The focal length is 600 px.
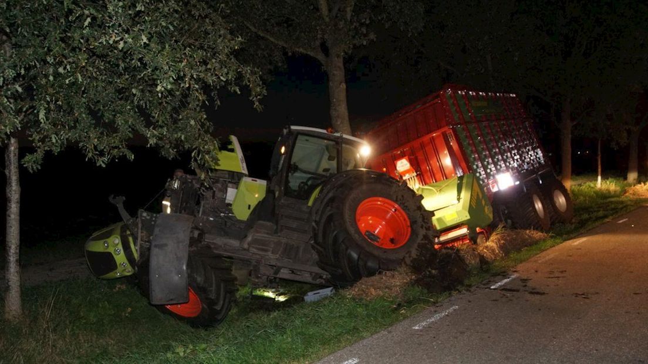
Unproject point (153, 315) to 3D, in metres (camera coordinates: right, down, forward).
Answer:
(-2.67, 2.09, 9.46)

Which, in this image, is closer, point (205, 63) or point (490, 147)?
point (205, 63)

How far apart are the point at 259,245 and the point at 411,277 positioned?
6.78 ft

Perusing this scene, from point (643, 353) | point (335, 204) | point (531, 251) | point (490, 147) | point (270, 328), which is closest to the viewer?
point (643, 353)

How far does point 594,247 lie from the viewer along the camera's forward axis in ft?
34.7

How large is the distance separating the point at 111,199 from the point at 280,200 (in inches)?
88.6

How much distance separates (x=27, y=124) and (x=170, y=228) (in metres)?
2.00

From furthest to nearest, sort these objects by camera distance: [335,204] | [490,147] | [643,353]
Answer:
[490,147]
[335,204]
[643,353]

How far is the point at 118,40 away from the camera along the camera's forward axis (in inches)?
230

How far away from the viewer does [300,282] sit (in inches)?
347

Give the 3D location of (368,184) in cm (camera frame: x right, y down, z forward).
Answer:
(61, 3, 825)

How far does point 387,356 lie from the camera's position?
5.61 metres

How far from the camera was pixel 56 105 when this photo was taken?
6.39 metres

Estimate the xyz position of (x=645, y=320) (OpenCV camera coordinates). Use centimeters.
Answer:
(338, 146, 635)

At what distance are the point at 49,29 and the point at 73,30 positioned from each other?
249mm

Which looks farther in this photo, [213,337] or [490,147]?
[490,147]

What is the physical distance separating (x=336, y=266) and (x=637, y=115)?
23.6 meters

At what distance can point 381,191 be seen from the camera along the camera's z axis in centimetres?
832

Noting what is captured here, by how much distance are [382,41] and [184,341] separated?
48.8ft

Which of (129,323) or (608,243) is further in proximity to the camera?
(608,243)

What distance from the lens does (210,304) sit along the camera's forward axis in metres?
7.72

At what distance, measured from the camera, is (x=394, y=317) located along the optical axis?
6797 millimetres

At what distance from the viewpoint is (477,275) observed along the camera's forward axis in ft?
28.3
